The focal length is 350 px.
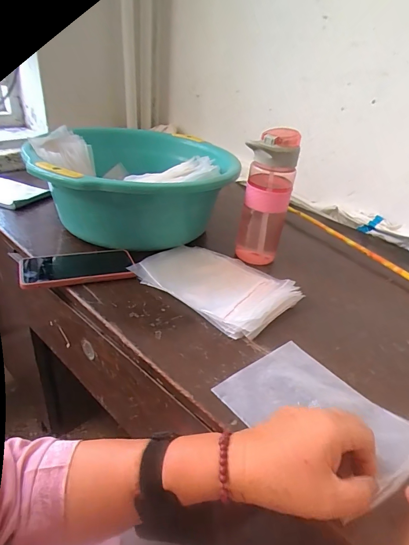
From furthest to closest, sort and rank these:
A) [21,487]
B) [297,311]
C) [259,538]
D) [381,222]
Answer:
[381,222], [259,538], [297,311], [21,487]

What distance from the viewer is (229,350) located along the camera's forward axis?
434mm

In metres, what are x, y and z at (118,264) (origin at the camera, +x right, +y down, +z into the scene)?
(-0.145, -0.014, 0.587)

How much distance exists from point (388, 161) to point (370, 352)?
0.507m

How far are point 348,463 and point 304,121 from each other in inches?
31.74

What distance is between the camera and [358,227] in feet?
2.672

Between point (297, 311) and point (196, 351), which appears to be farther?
point (297, 311)

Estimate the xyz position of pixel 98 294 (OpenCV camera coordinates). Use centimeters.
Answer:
(-14.8, 3.1, 49.1)

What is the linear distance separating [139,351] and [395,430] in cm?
28.1

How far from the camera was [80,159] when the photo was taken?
0.645 m

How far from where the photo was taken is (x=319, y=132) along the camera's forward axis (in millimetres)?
852

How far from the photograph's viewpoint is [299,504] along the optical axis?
0.845 ft

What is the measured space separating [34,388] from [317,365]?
92.6cm

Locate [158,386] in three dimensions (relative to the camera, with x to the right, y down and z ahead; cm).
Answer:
(-5.3, 13.2, 40.4)

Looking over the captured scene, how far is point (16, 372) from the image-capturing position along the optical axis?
1044 millimetres

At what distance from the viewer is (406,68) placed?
26.92 inches

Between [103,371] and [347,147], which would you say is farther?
[347,147]

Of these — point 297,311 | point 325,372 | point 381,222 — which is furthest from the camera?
point 381,222

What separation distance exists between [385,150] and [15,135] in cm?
87.1

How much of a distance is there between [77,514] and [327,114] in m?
0.872

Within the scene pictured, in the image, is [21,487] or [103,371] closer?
[21,487]

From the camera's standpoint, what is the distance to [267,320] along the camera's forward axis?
0.474m

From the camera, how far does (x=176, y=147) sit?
76.9cm
